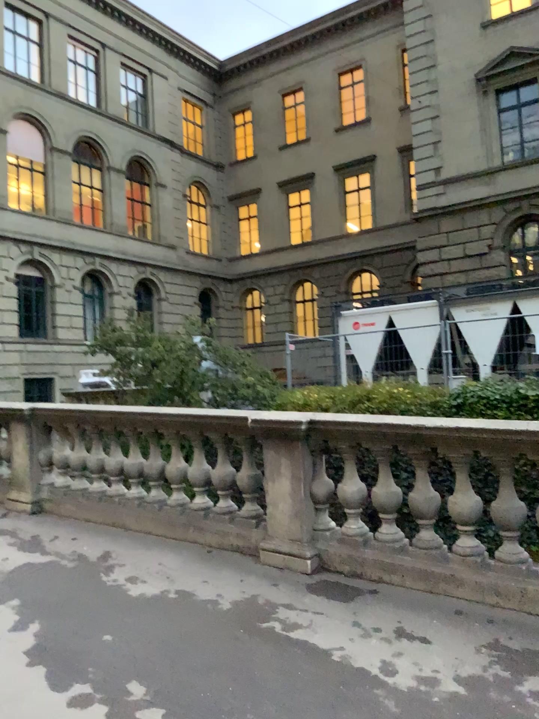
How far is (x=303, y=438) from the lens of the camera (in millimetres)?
4211

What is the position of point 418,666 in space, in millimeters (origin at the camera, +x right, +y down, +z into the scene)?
(714, 1494, 2848)

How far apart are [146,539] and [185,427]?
99 cm

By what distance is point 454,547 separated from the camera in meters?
3.64

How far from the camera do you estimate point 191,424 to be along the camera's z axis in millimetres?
4820

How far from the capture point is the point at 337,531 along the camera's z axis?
409cm

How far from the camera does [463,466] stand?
3.61m

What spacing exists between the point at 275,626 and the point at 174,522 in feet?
6.07

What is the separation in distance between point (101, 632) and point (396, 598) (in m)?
1.72

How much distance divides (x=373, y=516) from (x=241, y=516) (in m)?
1.19

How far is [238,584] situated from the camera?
3.90m

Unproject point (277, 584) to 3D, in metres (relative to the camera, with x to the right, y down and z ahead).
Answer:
(0.06, 1.50, 3.87)

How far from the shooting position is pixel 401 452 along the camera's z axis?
383 cm

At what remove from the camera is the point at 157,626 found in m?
3.34

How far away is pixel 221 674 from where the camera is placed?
2.84 m

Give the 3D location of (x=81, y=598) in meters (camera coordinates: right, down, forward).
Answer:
(-1.17, 1.55, 3.76)

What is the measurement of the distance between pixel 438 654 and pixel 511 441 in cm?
123
